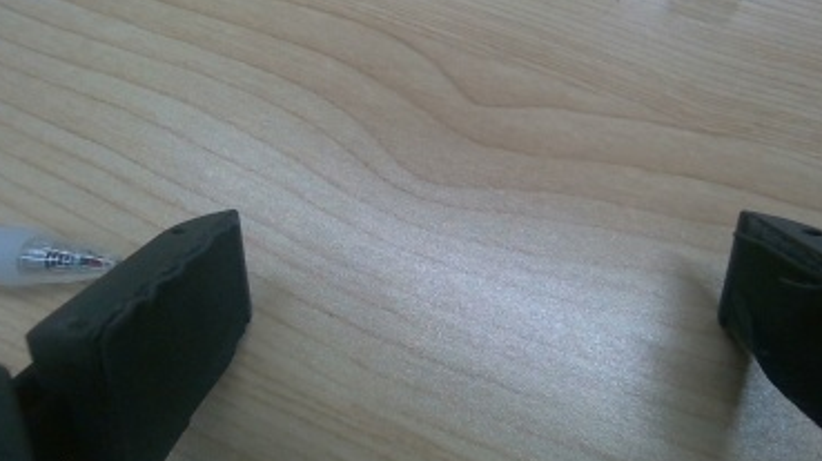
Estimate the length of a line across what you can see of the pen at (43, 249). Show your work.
Real size ≈ 1.0 cm
Edges: (43, 232), (43, 281)
Apparent size = 281 - 232 = 49 px
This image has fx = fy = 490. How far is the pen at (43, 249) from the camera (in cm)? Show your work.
Distance = focal length * real size / apparent size = 490 * 1.0 / 49 = 10.0 cm
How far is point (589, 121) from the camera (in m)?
0.12
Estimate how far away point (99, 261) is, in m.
0.10
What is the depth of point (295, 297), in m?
0.10
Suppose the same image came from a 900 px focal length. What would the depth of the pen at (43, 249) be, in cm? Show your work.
Distance = focal length * real size / apparent size = 900 * 1.0 / 49 = 18.4 cm
